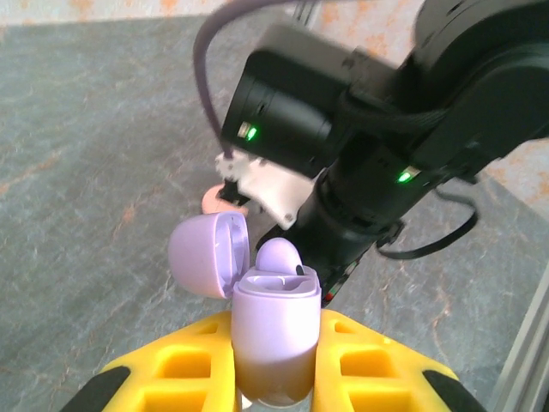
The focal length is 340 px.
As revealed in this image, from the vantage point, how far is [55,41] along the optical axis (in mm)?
455

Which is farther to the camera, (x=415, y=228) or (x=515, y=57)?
(x=415, y=228)

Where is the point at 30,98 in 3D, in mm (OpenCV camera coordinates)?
(-274, -124, 381)

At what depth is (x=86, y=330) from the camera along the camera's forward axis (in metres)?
0.259

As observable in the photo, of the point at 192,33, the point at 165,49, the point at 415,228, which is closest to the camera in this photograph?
the point at 415,228

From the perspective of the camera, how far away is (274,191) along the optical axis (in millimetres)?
262

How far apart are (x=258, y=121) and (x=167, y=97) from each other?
1.082 ft

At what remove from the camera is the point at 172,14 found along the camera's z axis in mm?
594

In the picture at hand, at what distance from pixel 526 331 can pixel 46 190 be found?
1.822 feet

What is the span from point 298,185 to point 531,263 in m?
0.424

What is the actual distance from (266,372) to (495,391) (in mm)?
386

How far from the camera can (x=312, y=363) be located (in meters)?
0.070

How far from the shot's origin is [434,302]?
38.3cm

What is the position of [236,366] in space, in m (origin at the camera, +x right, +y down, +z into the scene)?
(-0.007, 0.033, 0.070)

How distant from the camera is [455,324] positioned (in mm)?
374

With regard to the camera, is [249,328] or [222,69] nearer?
[249,328]

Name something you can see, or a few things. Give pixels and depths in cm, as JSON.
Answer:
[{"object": "lilac charging case", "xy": [276, 330], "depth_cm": 6.7}]

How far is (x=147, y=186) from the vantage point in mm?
358
